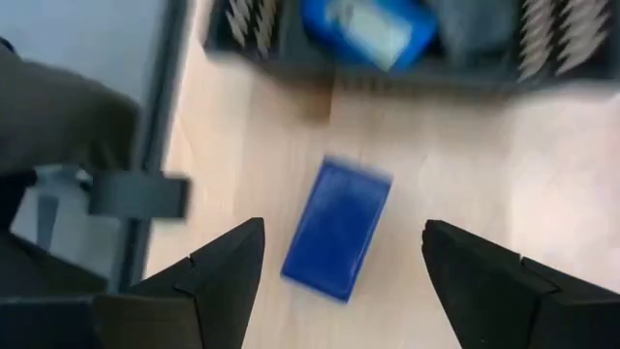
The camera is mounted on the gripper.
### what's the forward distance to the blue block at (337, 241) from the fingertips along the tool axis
Roughly 2.7 cm.

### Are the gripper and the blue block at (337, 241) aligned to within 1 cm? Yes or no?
No.

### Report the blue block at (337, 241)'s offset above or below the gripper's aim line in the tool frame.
2.2 cm down.

